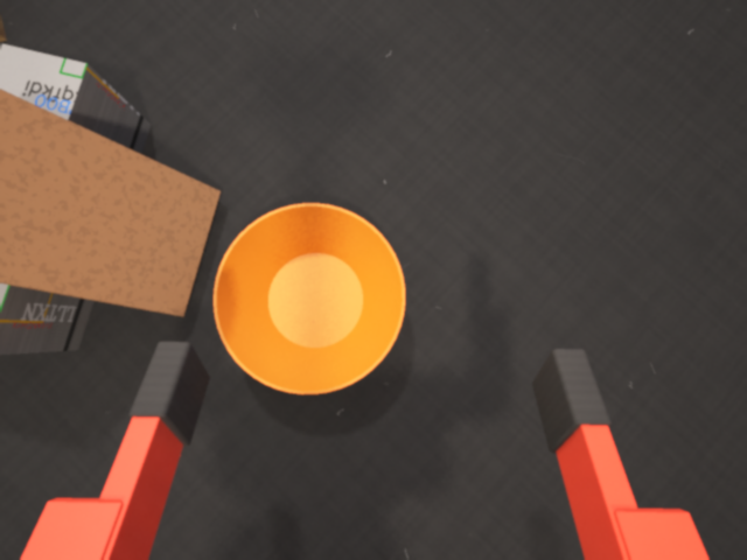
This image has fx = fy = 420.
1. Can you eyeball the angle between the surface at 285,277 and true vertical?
90°
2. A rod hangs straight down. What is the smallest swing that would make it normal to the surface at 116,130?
90°
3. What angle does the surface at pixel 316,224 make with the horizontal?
50°
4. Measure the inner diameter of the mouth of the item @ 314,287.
8.5 centimeters
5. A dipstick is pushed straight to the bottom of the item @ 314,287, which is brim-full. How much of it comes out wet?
2.2 centimeters
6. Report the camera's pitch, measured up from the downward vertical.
7°
